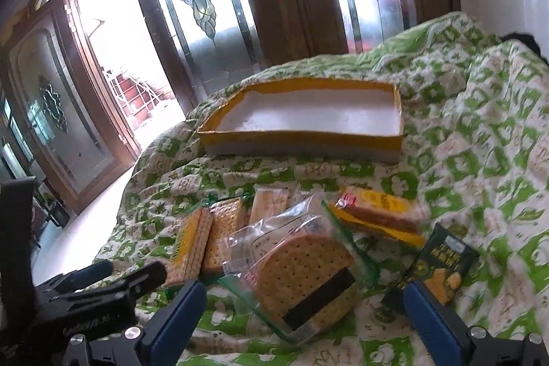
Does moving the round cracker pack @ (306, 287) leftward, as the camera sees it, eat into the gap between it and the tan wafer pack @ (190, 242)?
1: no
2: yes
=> 2: yes
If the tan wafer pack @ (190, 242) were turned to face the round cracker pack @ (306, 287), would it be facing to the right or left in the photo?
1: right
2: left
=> 1: right
